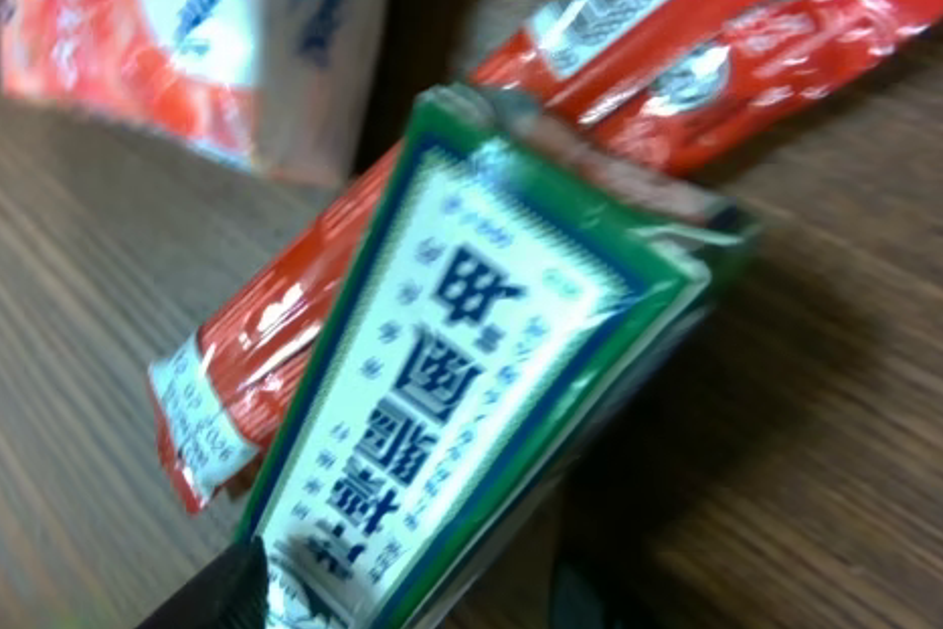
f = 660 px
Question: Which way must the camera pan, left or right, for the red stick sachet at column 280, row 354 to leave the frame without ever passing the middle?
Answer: Right.

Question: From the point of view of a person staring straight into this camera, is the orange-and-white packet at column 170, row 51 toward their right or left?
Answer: Right.

